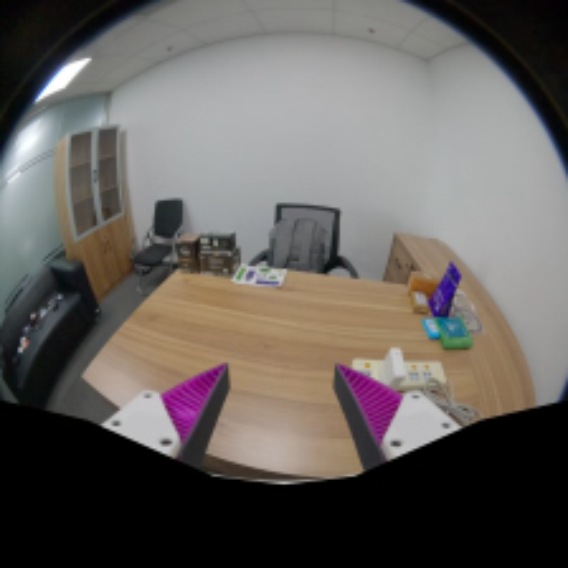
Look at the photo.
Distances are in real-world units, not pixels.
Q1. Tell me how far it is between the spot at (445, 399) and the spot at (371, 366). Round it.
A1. 23 centimeters

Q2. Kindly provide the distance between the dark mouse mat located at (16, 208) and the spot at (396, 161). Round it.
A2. dark mouse mat not found

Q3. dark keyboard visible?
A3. no

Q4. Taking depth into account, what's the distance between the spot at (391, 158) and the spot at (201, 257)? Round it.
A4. 163 centimeters

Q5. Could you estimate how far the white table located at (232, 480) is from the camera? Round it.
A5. not in the image

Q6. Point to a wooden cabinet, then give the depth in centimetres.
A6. (102, 216), 165 centimeters

